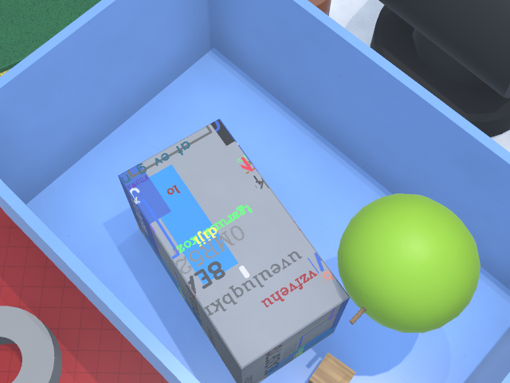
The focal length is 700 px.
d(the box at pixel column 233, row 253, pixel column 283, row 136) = 15 cm
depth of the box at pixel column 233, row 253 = 38 cm
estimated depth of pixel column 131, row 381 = 43 cm
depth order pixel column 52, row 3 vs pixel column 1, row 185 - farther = Pixel column 52, row 3
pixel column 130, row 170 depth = 40 cm
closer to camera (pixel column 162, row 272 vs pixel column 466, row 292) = Pixel column 466, row 292
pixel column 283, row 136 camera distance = 50 cm
